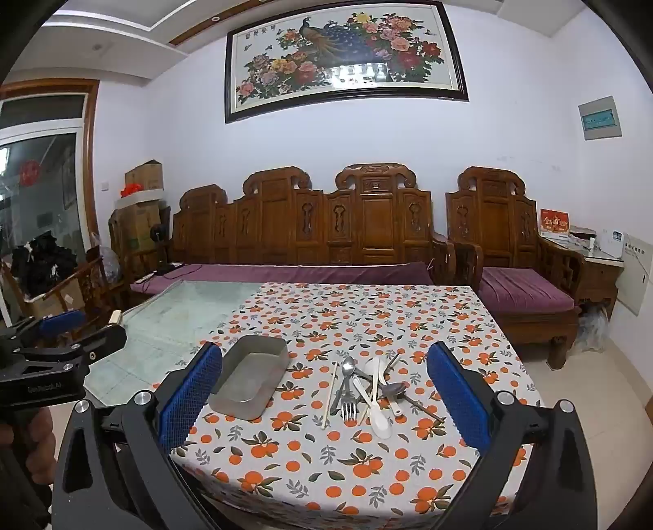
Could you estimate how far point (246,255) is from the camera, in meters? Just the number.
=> 1.80
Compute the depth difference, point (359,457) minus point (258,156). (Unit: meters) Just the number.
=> -1.38
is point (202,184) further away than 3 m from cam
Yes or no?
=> No.
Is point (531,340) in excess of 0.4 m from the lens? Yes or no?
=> Yes.
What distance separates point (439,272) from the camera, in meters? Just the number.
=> 1.12
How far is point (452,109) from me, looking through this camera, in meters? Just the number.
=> 1.25
